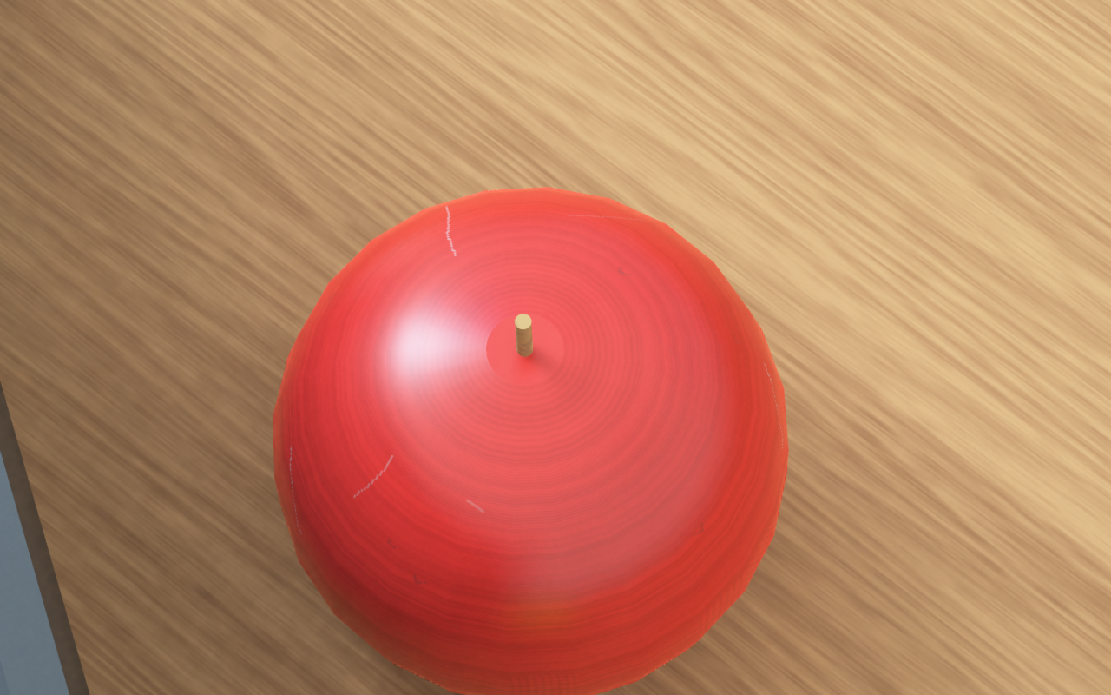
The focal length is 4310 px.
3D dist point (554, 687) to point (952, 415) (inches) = 3.8
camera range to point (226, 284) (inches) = 29.0
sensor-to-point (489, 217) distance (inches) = 26.2
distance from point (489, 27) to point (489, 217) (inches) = 3.8
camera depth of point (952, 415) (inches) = 28.5
